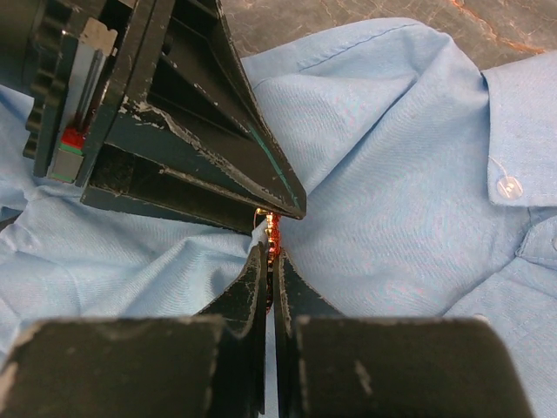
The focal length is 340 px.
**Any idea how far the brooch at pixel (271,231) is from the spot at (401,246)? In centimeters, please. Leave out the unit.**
7

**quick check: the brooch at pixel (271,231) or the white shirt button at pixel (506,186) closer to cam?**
brooch

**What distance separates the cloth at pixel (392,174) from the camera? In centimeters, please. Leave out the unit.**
18

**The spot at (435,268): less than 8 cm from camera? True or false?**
false

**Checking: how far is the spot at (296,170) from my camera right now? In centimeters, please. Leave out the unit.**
17

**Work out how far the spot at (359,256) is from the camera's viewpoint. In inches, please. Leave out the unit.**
7

